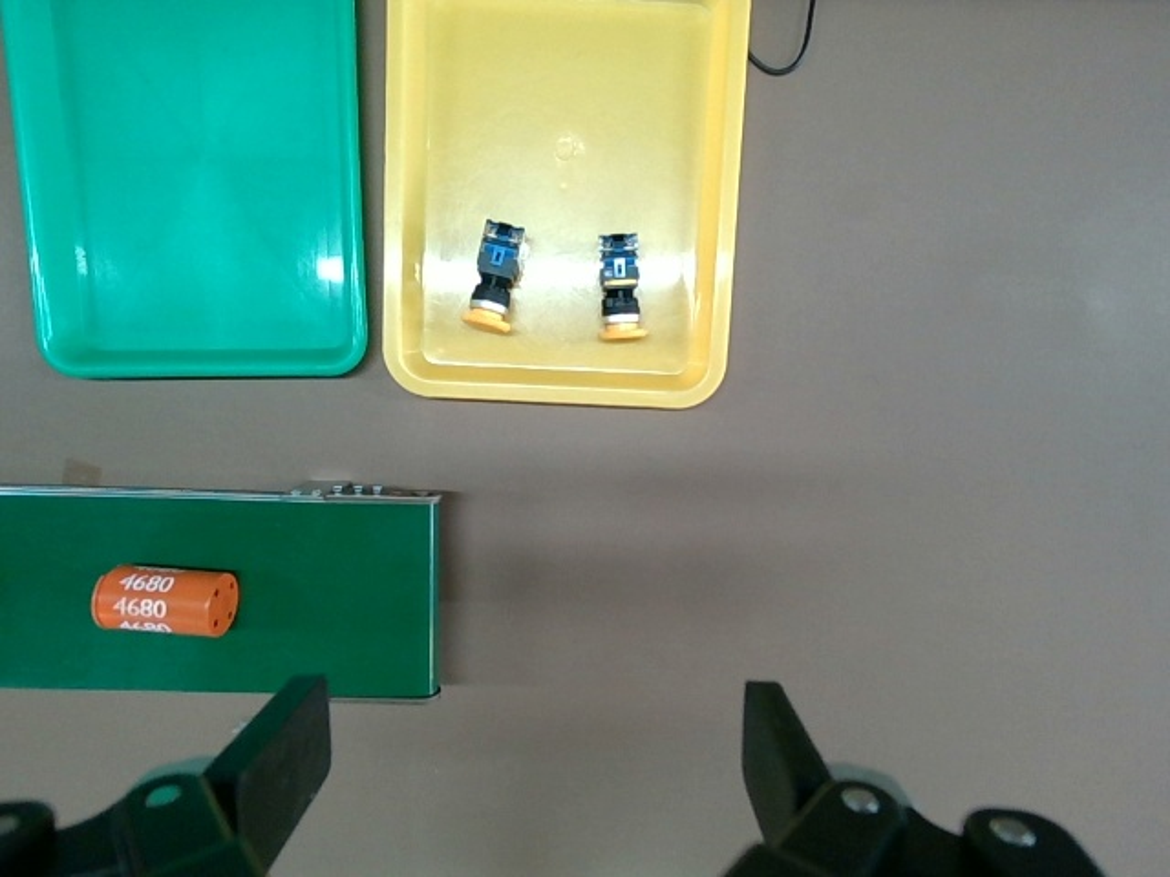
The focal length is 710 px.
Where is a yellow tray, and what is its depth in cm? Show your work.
Location: (571, 119)
Opposite edges: (387, 198), (736, 204)
Apparent size = √((736 - 387)² + (204 - 198)²) = 349 px
Actual size ≈ 26.3 cm
Distance from the camera = focal length · actual size / apparent size = 710 · 26.3 / 349 = 53.5 cm
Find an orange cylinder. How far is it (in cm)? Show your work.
Location: (136, 598)
Opposite edges: (162, 633), (167, 569)
Apparent size = √((167 - 162)² + (633 - 569)²) = 64 px
Actual size ≈ 4.4 cm
Distance from the camera = focal length · actual size / apparent size = 710 · 4.4 / 64 = 48.8 cm
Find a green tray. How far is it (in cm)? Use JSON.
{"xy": [189, 126], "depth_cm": 54.3}
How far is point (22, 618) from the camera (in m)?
0.520
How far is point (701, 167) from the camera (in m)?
0.551
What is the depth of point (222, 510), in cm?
51.4
